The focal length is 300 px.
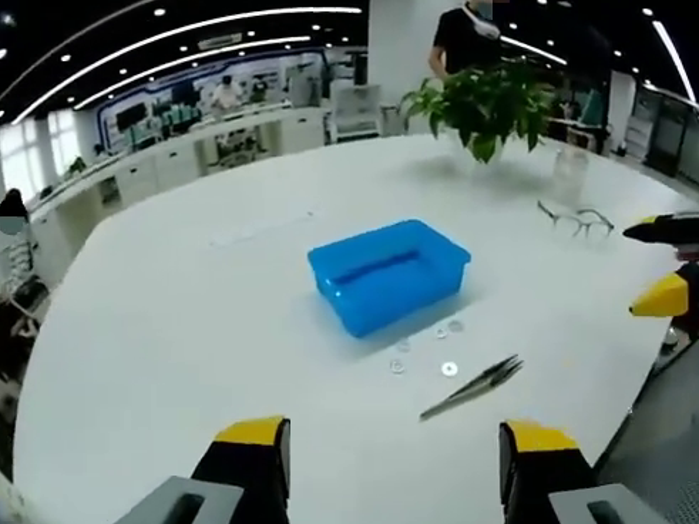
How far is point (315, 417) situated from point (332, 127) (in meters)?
2.831

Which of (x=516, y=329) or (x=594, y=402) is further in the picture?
(x=516, y=329)

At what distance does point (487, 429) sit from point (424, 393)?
0.067 m

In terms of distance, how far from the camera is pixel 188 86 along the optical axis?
405.2cm

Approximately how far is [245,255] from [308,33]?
224.14 inches

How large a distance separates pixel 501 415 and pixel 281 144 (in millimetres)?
2761

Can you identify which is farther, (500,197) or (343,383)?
(500,197)

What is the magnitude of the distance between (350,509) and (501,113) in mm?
730

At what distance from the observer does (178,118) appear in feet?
13.889

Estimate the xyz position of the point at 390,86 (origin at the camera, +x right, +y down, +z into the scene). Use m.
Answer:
(0.401, -2.046, 3.044)

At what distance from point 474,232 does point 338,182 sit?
1.238 ft

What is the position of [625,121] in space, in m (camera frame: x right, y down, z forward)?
(4.530, -2.551, 3.062)

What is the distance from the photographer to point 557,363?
0.815ft

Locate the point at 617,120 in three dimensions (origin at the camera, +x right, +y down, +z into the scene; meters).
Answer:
(4.432, -2.594, 3.193)

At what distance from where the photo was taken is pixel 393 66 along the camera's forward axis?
2.881 m

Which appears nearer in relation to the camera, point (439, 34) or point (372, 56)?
point (439, 34)

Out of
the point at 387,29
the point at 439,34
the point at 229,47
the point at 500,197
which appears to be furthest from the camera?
the point at 229,47

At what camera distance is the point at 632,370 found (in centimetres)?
21.0

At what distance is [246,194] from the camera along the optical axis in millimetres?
734

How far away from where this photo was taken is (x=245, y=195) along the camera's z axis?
0.728 m

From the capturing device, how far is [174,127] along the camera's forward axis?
13.987 ft

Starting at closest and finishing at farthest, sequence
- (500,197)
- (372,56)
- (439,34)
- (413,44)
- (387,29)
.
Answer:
(500,197) → (439,34) → (413,44) → (387,29) → (372,56)

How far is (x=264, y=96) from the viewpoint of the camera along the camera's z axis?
15.259 ft
